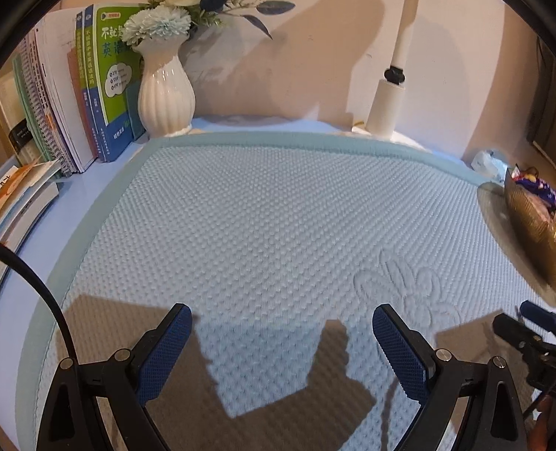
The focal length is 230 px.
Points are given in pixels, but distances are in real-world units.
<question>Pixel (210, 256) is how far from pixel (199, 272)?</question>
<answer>14 mm</answer>
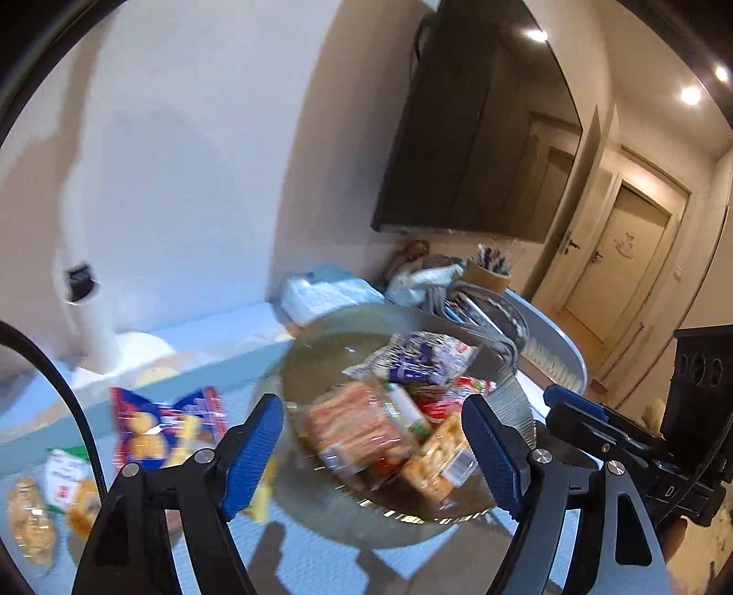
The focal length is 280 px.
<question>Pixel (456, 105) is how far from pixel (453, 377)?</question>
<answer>351 mm</answer>
